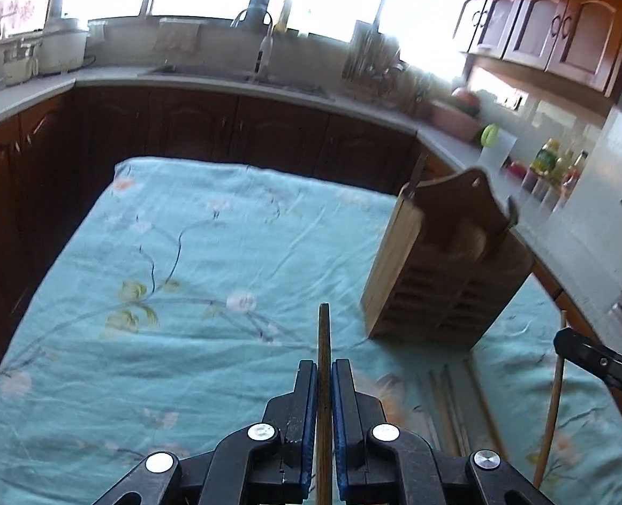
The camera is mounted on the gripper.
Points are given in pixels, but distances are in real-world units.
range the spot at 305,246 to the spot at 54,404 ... 336 mm.
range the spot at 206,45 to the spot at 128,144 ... 688 mm.
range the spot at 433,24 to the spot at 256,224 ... 1916 mm.
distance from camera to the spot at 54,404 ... 175 mm.
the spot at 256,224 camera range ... 438 mm.
